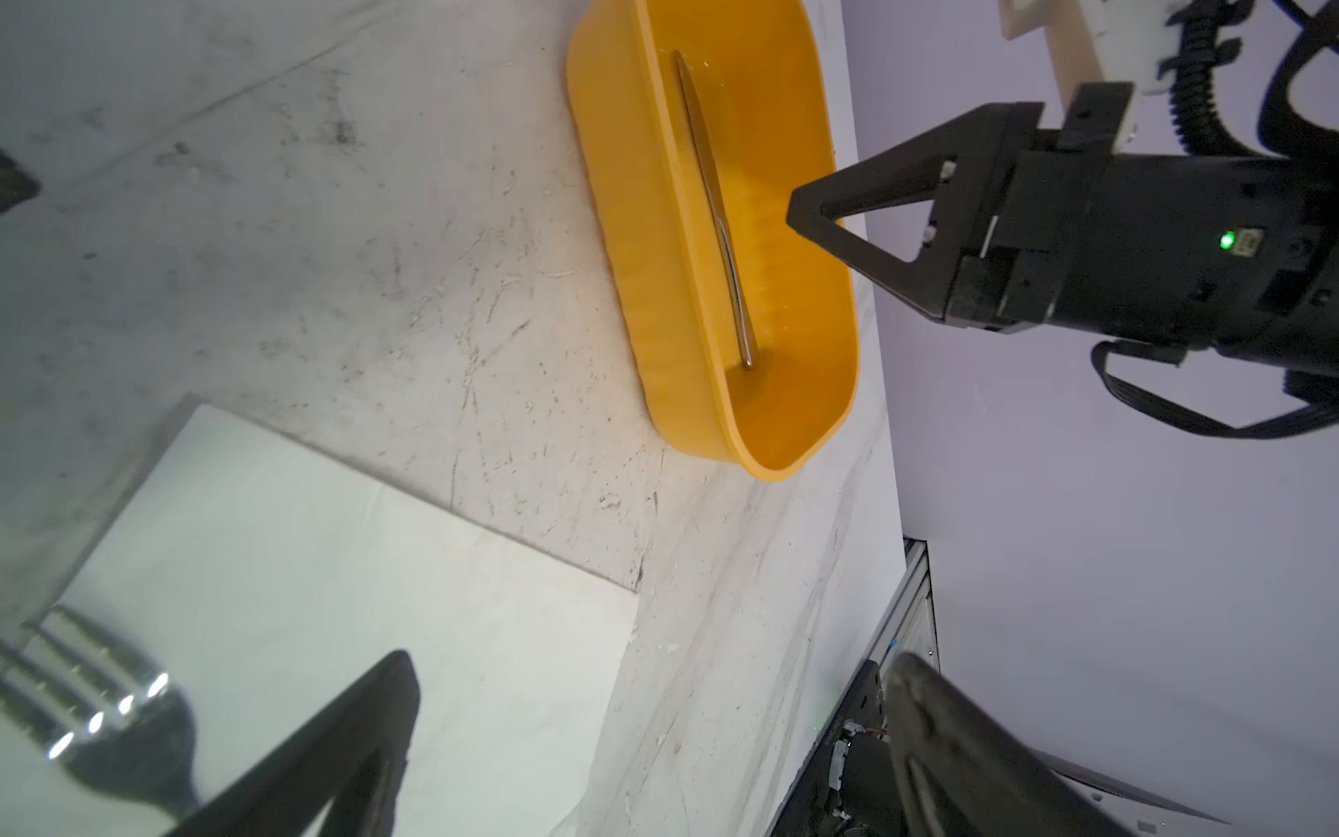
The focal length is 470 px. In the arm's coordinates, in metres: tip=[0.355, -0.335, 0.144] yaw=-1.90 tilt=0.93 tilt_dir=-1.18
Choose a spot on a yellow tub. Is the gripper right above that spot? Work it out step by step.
Yellow tub: pixel (792, 413)
Spot straight below the gripper: (426, 578)
Gap right in the image ≈ 0.212 m
Gap up in the image ≈ 0.069 m
Image right, in the arm's axes = (cos(yaw), sin(yaw)) = (cos(-1.90), sin(-1.90)) = (-0.323, -0.946)
Image up, in the arm's axes = (-sin(yaw), cos(yaw)) = (0.946, -0.323)
Move = gap right × image right + gap up × image up = 0.212 × (-0.323, -0.946) + 0.069 × (0.946, -0.323) = (-0.003, -0.223) m
Target = tip + move = (0.355, -0.335) + (-0.003, -0.223) = (0.352, -0.558) m
Distance to move = √((-0.003)² + (-0.223)²) = 0.223 m
Lined up (within 0.02 m)? 0.223 ≥ 0.02, so no
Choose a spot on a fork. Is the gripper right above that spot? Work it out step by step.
Fork: pixel (104, 713)
Spot straight below the gripper: (426, 578)
Gap right in the image ≈ -0.079 m
Gap up in the image ≈ -0.021 m
Image right, in the arm's axes = (cos(yaw), sin(yaw)) = (cos(-1.90), sin(-1.90)) = (-0.323, -0.946)
Image up, in the arm's axes = (-sin(yaw), cos(yaw)) = (0.946, -0.323)
Move = gap right × image right + gap up × image up = -0.079 × (-0.323, -0.946) + (-0.021) × (0.946, -0.323) = (0.006, 0.082) m
Target = tip + move = (0.355, -0.335) + (0.006, 0.082) = (0.361, -0.253) m
Distance to move = √(0.006² + 0.082²) = 0.082 m
Lined up (within 0.02 m)? 0.082 ≥ 0.02, so no
